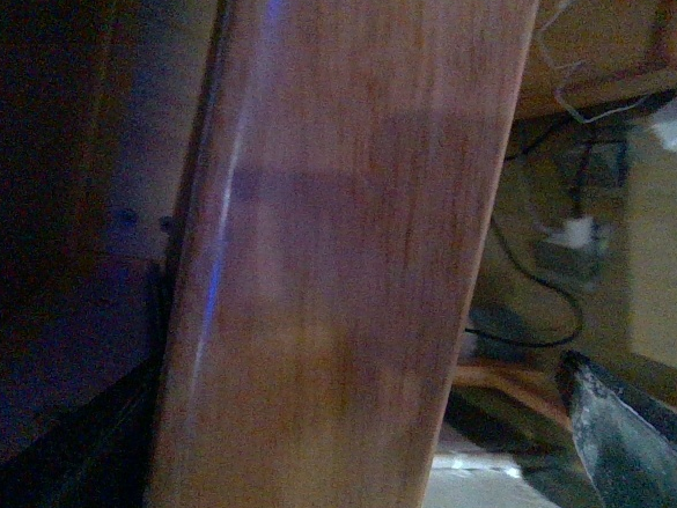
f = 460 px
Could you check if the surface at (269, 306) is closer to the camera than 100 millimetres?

Yes.

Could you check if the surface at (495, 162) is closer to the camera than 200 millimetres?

Yes.

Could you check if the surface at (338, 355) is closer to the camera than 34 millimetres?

No.

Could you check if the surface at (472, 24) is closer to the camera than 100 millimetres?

Yes.

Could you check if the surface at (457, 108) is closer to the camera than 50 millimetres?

No.

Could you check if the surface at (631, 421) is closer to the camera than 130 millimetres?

Yes.

